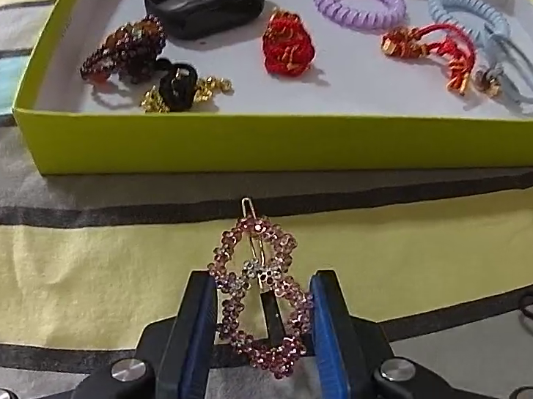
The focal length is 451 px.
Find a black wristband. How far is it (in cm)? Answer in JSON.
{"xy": [205, 0], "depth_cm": 20.4}
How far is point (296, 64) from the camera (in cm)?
19.8
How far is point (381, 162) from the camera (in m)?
0.17
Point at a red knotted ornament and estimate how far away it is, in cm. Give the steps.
Position in the image: (288, 42)
Endpoints: (262, 44), (313, 44)
Size in pixels = 313 − 262 = 51 px
True size ≈ 2.3 cm
Distance = focal length × true size / size in pixels = 451 × 2.3 / 51 = 20.3 cm
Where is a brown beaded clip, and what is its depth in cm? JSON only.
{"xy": [125, 52], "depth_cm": 17.5}
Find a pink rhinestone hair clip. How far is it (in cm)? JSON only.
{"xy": [259, 292], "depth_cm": 13.0}
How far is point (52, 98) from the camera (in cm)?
16.9
